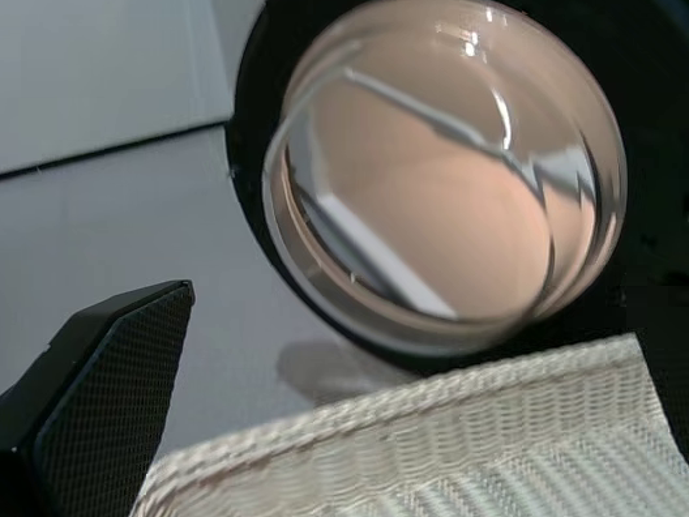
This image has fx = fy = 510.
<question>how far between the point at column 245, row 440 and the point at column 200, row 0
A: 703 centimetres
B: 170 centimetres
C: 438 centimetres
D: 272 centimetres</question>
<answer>B</answer>
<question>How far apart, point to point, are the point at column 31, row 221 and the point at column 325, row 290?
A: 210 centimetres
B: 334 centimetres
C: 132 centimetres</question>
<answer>C</answer>
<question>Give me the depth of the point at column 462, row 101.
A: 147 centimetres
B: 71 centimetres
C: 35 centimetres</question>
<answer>C</answer>
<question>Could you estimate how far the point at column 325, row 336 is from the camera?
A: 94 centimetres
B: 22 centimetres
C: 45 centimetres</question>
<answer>A</answer>
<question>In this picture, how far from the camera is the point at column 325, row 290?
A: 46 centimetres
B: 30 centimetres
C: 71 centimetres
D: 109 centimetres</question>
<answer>A</answer>
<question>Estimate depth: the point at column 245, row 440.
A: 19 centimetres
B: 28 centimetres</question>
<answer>B</answer>
